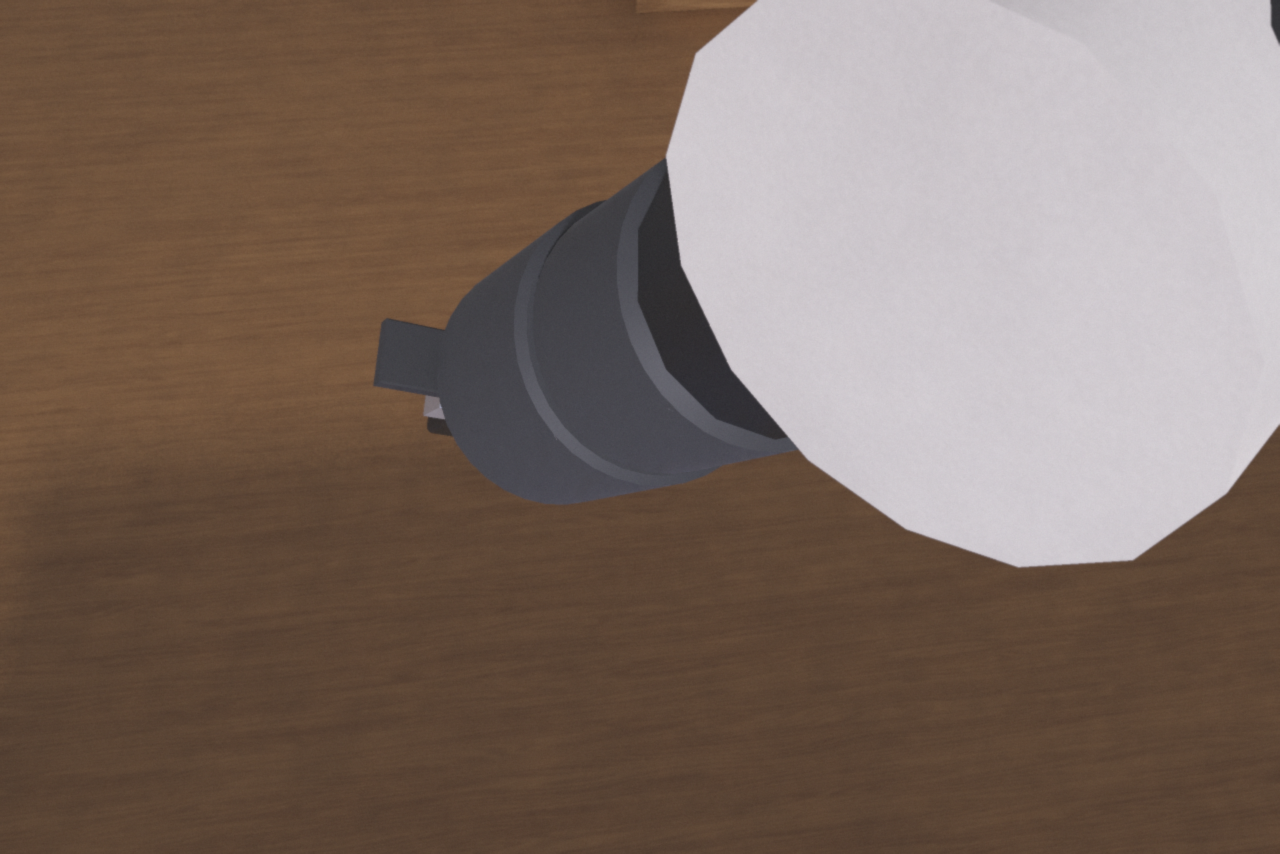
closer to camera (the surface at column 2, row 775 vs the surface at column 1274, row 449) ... surface at column 2, row 775
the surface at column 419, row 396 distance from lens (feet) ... 5.7
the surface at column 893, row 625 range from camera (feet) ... 4.9
